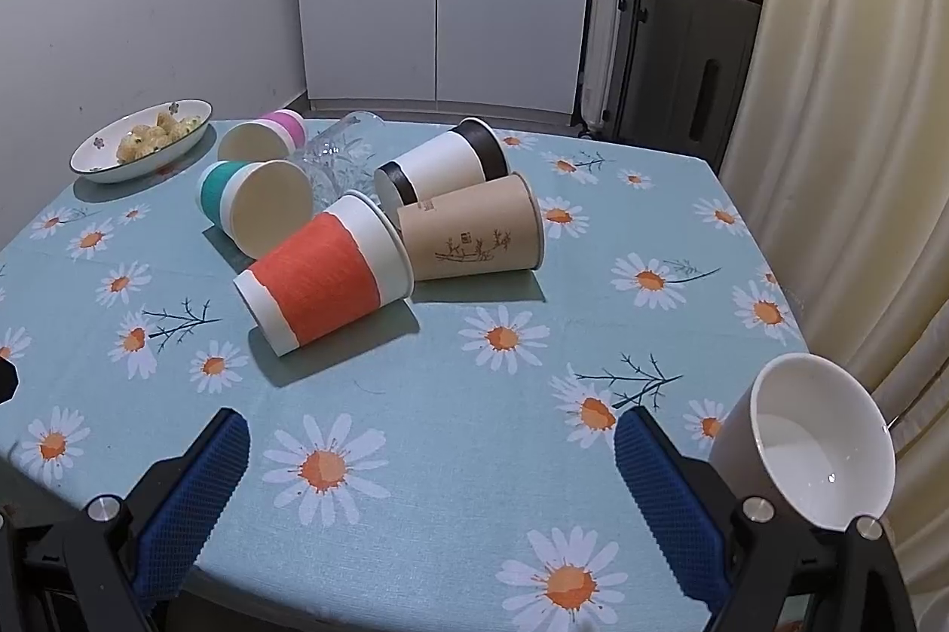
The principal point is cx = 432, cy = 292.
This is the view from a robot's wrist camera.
> Tell me the x, y and z of the white mug as seen from the camera, in millimetres, with x right, y up, z backward.
(219, -91, -191)
